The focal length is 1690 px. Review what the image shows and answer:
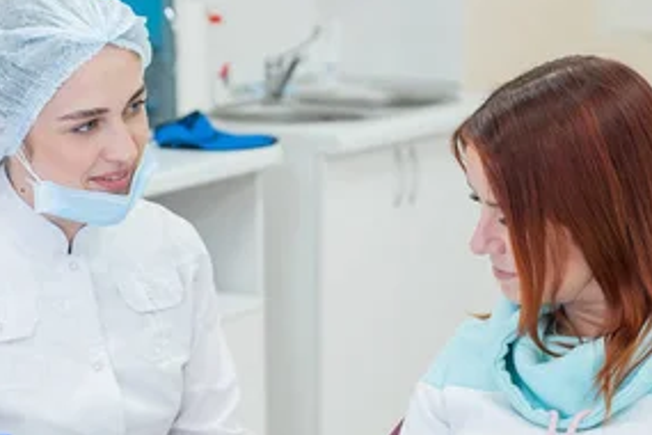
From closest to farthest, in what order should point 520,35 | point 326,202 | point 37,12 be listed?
point 37,12, point 326,202, point 520,35

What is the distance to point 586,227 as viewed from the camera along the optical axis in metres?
1.54

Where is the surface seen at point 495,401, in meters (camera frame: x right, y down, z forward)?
(0.16, 0.17, 1.60)

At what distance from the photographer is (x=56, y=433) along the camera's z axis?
1784 mm

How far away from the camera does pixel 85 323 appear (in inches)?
71.9

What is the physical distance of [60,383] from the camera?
1794mm

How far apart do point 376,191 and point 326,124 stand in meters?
0.18

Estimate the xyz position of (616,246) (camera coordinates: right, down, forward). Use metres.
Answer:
(0.26, 0.03, 1.55)

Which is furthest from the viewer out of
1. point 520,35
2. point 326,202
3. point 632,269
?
point 520,35

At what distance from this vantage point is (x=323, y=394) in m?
3.53

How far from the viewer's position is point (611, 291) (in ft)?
5.14

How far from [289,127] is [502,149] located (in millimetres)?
1965

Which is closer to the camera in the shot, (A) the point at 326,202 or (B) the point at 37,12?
(B) the point at 37,12

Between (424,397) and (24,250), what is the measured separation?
485 mm

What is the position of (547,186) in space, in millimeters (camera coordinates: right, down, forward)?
(200, -28, 1540)

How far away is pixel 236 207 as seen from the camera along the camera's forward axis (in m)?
3.37

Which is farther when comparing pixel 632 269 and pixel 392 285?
pixel 392 285

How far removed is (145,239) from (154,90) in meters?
1.55

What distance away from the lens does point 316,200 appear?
345 centimetres

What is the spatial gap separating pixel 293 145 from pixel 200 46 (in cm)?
41

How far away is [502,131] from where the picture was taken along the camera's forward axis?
5.11 feet

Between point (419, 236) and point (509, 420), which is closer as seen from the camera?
point (509, 420)

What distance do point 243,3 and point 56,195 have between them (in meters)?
2.32
